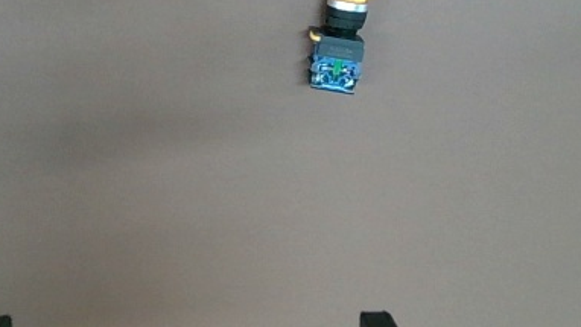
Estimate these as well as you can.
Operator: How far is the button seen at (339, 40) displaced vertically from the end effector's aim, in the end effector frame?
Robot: up by 0.079 meters
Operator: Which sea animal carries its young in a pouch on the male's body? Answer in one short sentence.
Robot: The seahorse carries its young in the male's pouch.
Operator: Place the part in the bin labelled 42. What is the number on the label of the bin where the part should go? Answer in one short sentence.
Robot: The bin is labelled 42.
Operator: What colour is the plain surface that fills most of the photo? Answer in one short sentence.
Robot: The surface is a greyish brown.
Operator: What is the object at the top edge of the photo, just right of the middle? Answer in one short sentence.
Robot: It looks like a push-button switch with a contact block on its end.
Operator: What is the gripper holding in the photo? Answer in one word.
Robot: Nothing
